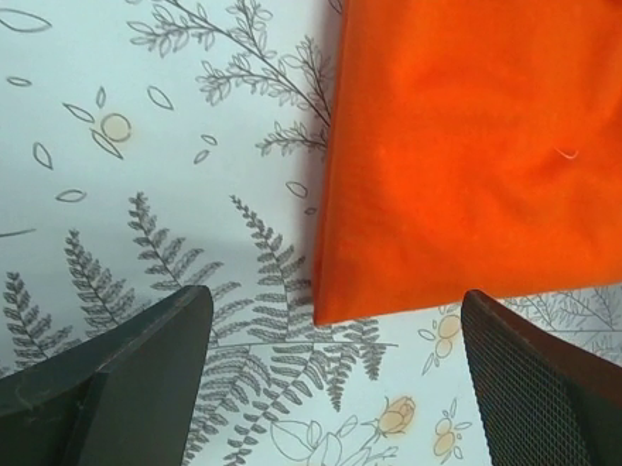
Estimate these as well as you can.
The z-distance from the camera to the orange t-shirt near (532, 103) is 194mm.
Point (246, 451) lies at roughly 197mm from the camera.
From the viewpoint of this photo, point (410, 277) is 188mm away.
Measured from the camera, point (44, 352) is 154mm away.
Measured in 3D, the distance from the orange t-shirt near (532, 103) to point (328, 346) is 115mm.
